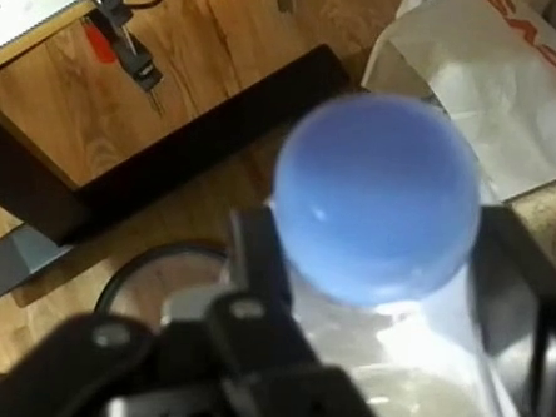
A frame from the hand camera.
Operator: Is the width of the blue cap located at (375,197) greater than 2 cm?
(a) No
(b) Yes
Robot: b
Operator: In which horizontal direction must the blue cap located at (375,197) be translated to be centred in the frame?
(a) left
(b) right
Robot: a
